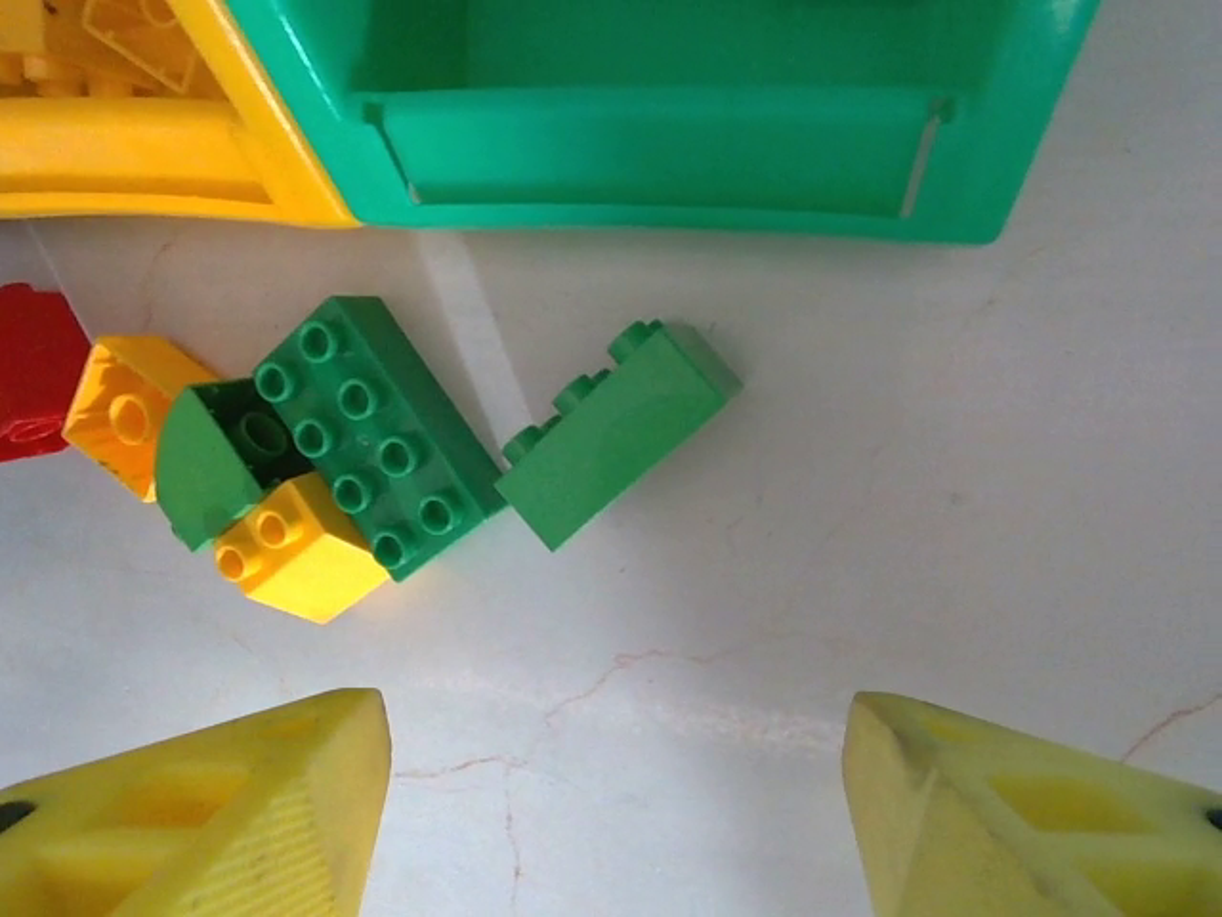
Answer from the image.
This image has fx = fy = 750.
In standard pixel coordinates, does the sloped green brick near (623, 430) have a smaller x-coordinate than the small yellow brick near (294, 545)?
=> no
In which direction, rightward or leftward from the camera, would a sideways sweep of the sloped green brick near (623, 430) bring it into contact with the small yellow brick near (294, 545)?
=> leftward
